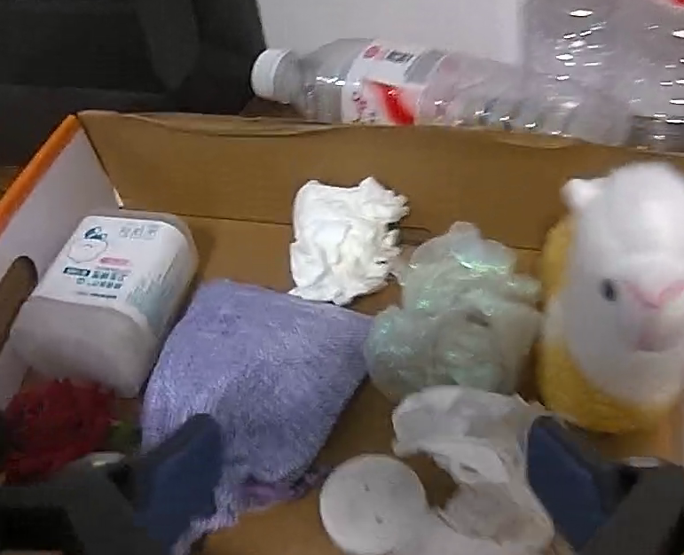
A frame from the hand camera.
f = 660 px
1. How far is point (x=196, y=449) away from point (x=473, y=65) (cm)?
27.1 cm
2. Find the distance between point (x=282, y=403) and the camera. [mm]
241 mm
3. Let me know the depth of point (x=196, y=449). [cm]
11.8 cm
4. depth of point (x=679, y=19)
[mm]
282 mm
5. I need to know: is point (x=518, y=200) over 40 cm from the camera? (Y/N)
N
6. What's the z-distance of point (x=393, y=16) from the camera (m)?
0.397 m
